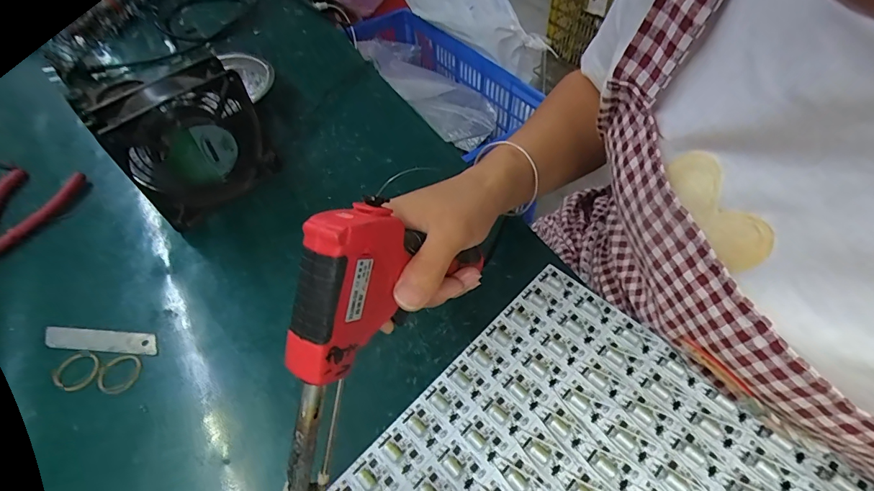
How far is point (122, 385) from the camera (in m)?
0.33
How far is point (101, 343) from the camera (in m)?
0.35
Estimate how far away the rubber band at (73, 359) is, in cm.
33.6
